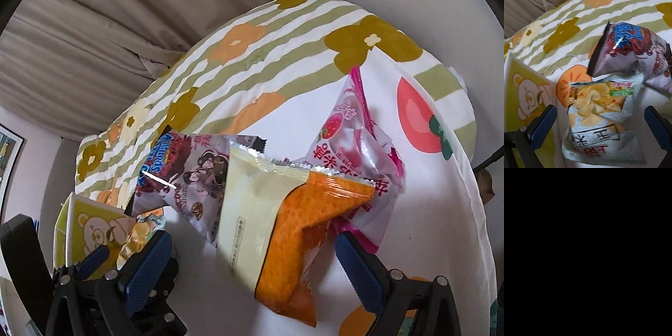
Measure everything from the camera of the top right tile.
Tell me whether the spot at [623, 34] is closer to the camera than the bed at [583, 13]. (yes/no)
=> yes
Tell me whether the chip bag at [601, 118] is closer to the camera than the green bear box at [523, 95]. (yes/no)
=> yes
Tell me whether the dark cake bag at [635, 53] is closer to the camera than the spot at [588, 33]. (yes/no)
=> yes
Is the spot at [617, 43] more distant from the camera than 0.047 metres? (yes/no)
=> yes
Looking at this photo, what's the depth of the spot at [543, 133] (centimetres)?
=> 8.2 centimetres
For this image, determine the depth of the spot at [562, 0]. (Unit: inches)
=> 32.4 inches
